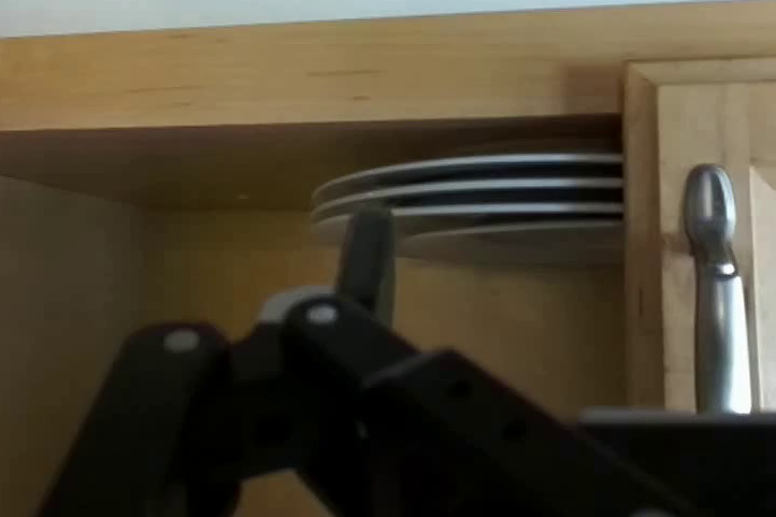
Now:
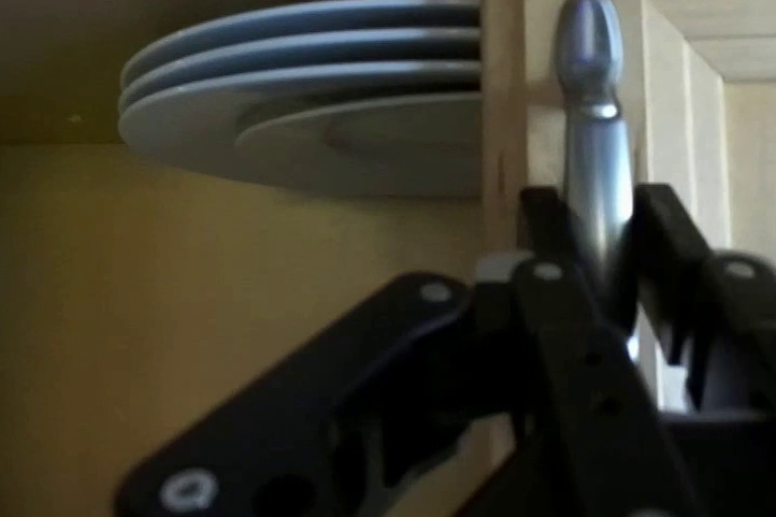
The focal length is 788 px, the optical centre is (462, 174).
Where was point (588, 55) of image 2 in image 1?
[708, 216]
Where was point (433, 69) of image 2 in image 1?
[582, 209]
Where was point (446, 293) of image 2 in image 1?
on the gripper
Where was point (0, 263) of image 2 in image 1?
[164, 312]
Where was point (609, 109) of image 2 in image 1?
[729, 267]
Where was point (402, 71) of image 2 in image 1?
[556, 210]
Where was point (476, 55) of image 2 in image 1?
[619, 200]
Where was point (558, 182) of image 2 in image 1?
[689, 317]
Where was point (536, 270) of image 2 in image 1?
on the gripper
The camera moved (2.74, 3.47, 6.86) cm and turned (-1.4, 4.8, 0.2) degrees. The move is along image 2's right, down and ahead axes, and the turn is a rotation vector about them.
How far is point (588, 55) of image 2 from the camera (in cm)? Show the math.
Match in image 1: (708, 216)
Lens distortion: small
Corrected for the turn = (708, 216) rotated by (1.4, -4.8, -0.2) degrees = (637, 195)
Shift in y = 195 - 55 = 140 px
Pixels from centre = 195 - 174 = 21 px
Depth = (focal length * move down - pixels from centre * move ahead) / shift = (788 * 3.47 - 21 * 6.86) / 140 = (2734.36 - 144.06) / 140 = 2590.3 / 140 = 18.5 cm
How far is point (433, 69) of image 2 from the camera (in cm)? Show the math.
Match in image 1: (582, 209)
Lens distortion: small
Corrected for the turn = (582, 209) rotated by (1.4, -4.8, -0.2) degrees = (515, 189)
Shift in y = 189 - 69 = 120 px
Pixels from centre = 189 - 174 = 15 px
Depth = (focal length * move down - pixels from centre * move ahead) / shift = (788 * 3.47 - 15 * 6.86) / 120 = (2734.36 - 102.9) / 120 = 2631.46 / 120 = 21.9 cm
